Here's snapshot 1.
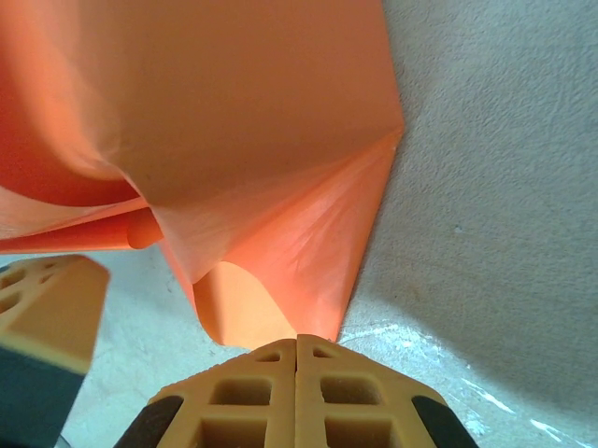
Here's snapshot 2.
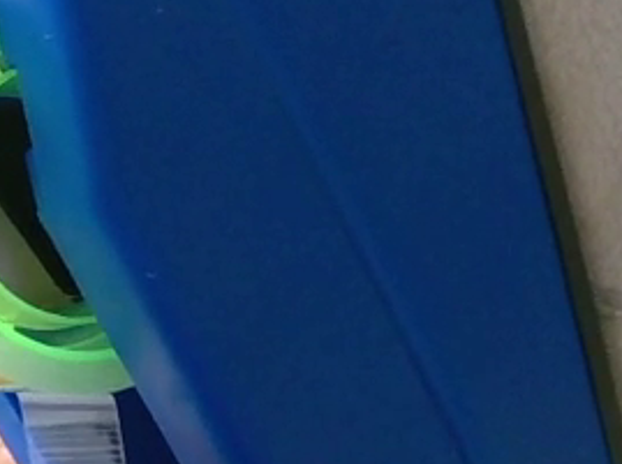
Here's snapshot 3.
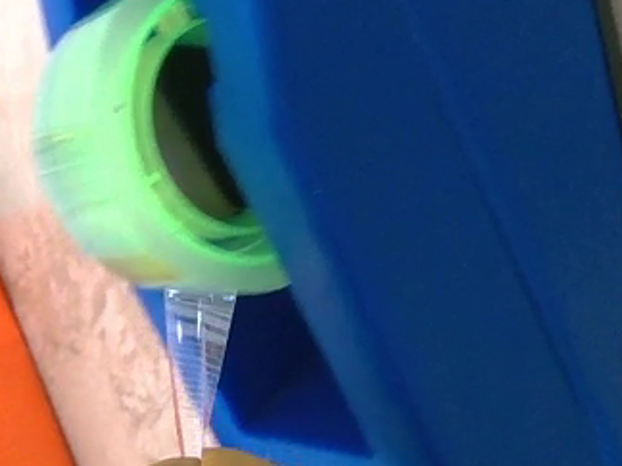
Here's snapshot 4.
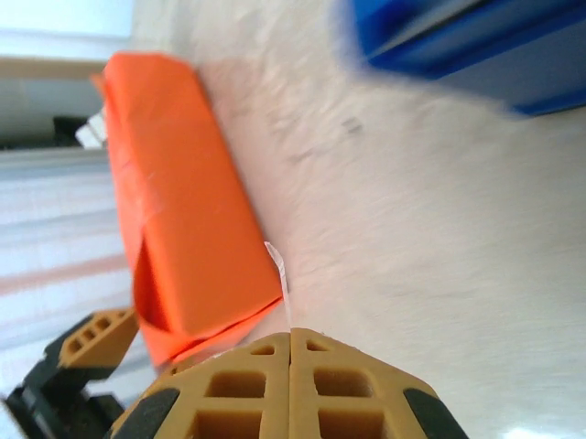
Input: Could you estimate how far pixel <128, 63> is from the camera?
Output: Estimated at 10.4 inches.
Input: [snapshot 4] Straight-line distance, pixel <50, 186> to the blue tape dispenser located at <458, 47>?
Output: It comes to 35.8 inches.
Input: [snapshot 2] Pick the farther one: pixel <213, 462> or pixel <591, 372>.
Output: Pixel <591, 372> is farther.
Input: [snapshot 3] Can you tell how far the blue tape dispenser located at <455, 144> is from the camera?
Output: 3.7 inches.
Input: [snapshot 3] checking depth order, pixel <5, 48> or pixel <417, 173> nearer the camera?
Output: I'd say pixel <417, 173>.
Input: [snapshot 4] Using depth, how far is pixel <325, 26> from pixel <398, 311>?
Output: Around 5.0 inches, point to point.
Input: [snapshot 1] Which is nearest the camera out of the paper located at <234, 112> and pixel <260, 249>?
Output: The closer one is the paper located at <234, 112>.
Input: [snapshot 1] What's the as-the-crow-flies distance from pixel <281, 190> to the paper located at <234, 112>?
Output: They're about 0.9 inches apart.
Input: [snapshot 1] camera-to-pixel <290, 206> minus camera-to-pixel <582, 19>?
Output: Around 1.5 inches deeper.
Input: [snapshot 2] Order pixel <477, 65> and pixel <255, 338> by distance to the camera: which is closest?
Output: That would be pixel <255, 338>.
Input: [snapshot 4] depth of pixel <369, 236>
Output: 6.2 inches.
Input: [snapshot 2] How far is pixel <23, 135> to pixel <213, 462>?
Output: Best guess: 1.5 inches.
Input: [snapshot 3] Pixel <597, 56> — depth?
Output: I'd say 4.5 inches.
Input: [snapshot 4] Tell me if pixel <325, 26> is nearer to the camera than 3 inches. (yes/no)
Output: No.
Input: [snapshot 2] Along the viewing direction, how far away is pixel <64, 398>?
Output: 3.9 inches.
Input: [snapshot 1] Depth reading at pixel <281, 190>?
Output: Around 3.6 inches.
